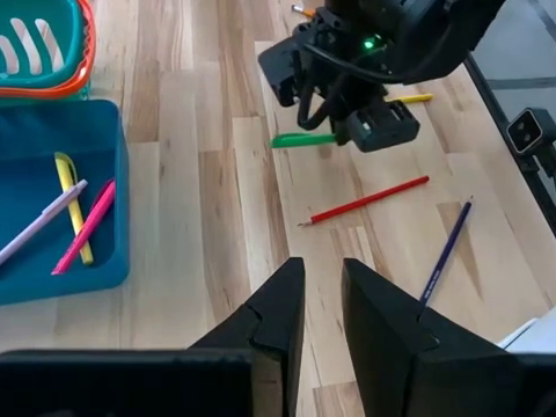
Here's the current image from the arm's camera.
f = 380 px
Question: In order to align with the lilac pen at (43, 219), should the arm translate left or right?
Answer: left

Question: If I'm looking through this camera, how far away is the lilac pen at (43, 219)? Measure in cm. Just the number.
Answer: 36.4

